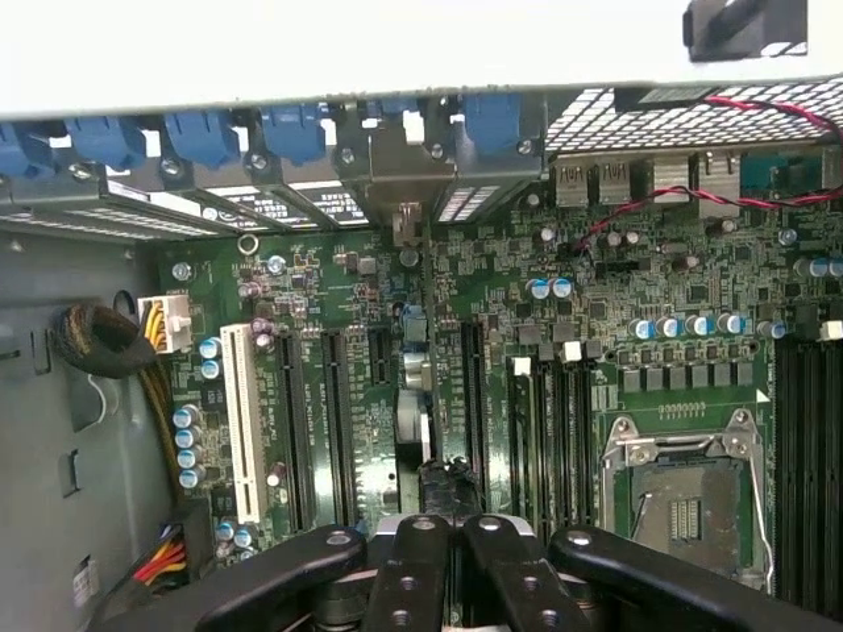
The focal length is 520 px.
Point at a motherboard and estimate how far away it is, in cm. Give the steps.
Position in the image: (596, 382)
Endpoints: (168, 356), (786, 386)
Size in pixels = sqrt((786 - 168)^2 + (386 - 356)^2) = 619 px
Real size: about 27.9 cm
Depth = focal length * real size / size in pixels = 520 * 27.9 / 619 = 23.4 cm
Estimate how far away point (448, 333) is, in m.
0.231
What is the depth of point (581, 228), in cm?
22.9
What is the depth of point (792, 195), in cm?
22.8
